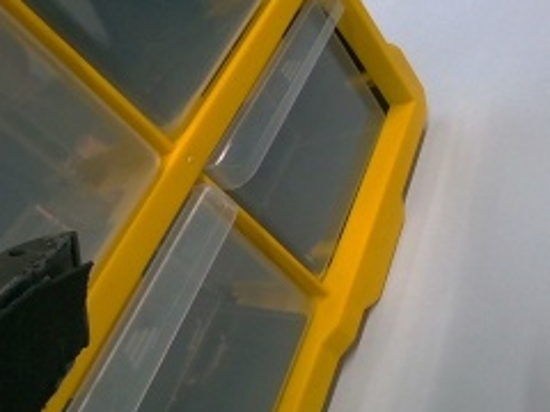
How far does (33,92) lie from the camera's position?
0.143 m

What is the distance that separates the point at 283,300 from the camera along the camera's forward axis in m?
0.206

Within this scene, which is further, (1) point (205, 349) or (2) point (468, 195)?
(2) point (468, 195)

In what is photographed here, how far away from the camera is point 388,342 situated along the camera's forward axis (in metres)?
0.215

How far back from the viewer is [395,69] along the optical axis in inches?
10.29

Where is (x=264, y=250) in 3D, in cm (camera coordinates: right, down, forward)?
(-0.4, 1.8, 19.9)

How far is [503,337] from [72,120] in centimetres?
16.9

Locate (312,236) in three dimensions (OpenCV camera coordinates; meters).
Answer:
(0.017, 0.014, 0.223)

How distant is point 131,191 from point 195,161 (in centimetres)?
2.6

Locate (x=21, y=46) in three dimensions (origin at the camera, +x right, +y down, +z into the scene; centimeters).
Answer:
(-7.1, -4.4, 14.1)

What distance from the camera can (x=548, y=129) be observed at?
0.759 ft

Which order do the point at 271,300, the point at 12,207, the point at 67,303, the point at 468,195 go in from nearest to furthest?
the point at 67,303 < the point at 12,207 < the point at 271,300 < the point at 468,195

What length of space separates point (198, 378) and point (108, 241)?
58mm

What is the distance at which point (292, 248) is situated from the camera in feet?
0.693

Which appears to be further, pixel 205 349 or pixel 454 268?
pixel 454 268

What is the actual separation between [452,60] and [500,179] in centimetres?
11.3

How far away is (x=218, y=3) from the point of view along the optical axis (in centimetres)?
19.6

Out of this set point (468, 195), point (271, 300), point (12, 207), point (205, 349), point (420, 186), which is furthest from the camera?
point (420, 186)

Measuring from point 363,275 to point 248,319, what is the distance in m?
0.061

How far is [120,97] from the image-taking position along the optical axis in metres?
0.159

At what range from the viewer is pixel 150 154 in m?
0.165

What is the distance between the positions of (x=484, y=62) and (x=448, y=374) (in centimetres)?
18.9

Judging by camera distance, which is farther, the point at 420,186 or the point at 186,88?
the point at 420,186
